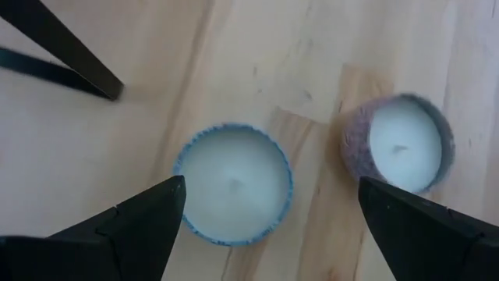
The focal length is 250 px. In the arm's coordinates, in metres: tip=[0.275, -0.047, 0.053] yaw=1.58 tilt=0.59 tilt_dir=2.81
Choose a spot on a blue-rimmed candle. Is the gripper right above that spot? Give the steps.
Blue-rimmed candle: pixel (232, 183)
Where the gripper would land: (263, 188)
Error right in the picture ≈ -0.016 m
Error up in the picture ≈ 0.002 m
Picture right, in the arm's axes = (cos(yaw), sin(yaw)) = (cos(1.58), sin(1.58)) = (-0.009, 1.000)
Picture up, in the arm's axes = (-sin(yaw), cos(yaw)) = (-1.000, -0.009)
Move = error right · picture right + error up · picture up = -0.016 · (-0.009, 1.000) + 0.002 · (-1.000, -0.009) = (-0.002, -0.016) m
Goal = tip + move = (0.275, -0.047) + (-0.002, -0.016) = (0.273, -0.063) m
Length of the move = √((-0.002)² + (-0.016)²) = 0.016 m
Lined up (within 0.02 m)? 0.016 < 0.02, so yes
